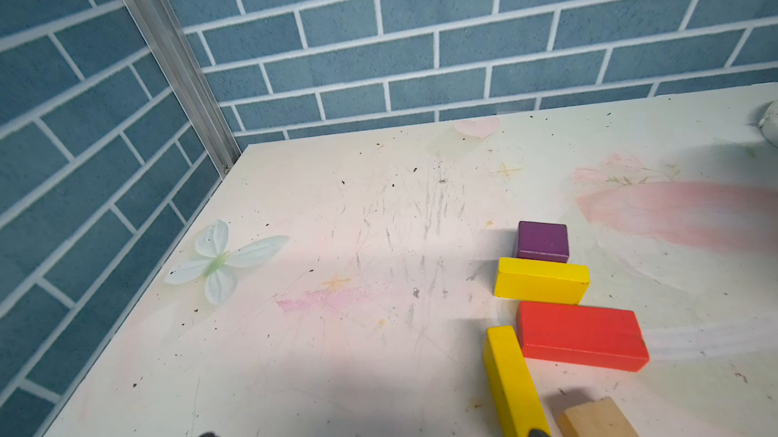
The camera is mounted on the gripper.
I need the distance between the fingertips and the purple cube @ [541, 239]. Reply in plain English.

From the fingertips, the distance to the purple cube @ [541, 239] comes to 172 mm.

